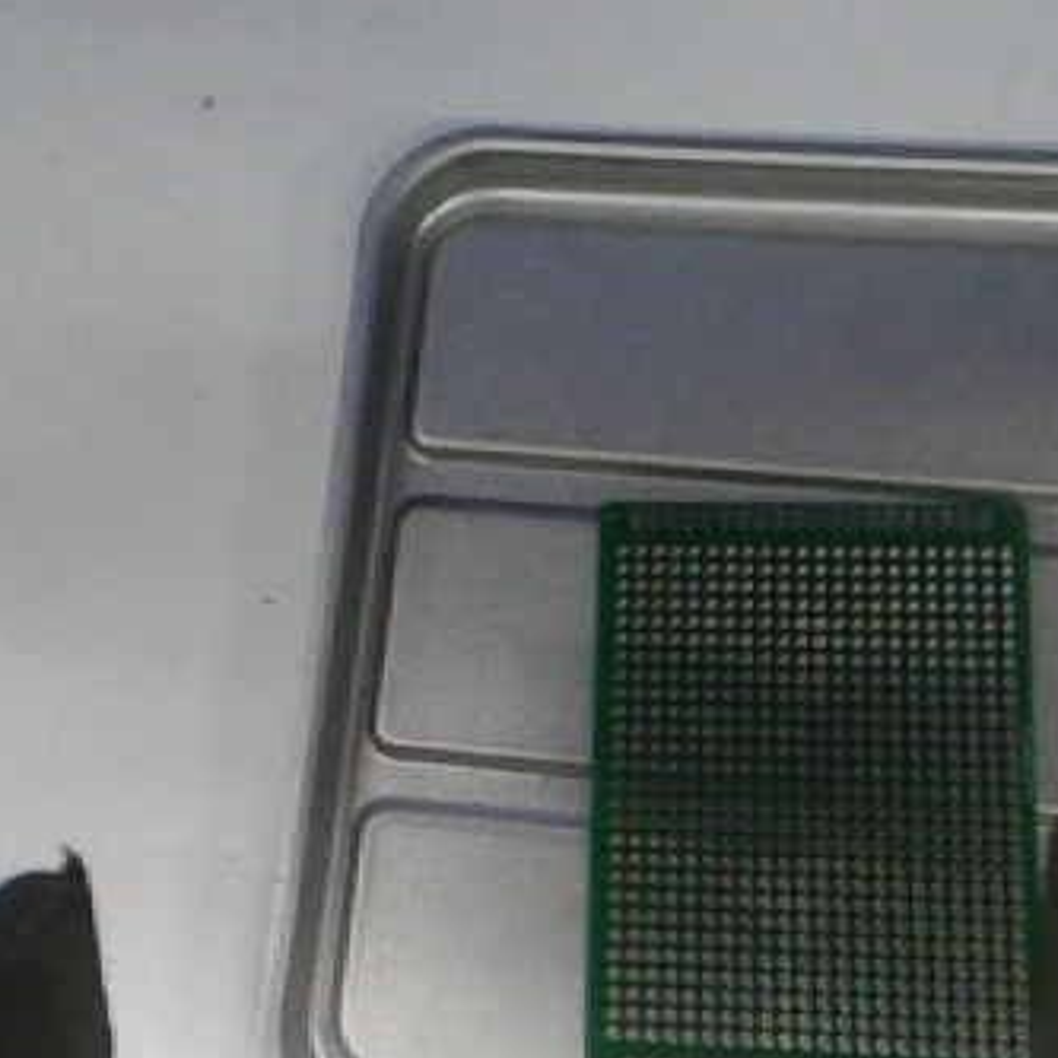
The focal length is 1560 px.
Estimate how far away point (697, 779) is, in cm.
21.9
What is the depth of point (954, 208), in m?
0.231
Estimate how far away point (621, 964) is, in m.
0.215
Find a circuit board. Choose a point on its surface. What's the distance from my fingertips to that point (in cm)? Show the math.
Where the fingertips would meet: pixel (580, 971), depth ≈ 11.7 cm
Circuit board: pixel (811, 795), depth ≈ 21.7 cm
Ahead = object depth − fingertip depth = 21.7 − 11.7 = 10.0 cm
Right of the fingertips ≈ 3.5 cm
Down from the fingertips ≈ 0.3 cm
Straight-line distance = √(ahead² + right² + down²) = √(10.0² + 3.5² + 0.3²) = 10.6 cm
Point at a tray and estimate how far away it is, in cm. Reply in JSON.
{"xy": [490, 865], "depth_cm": 22.0}
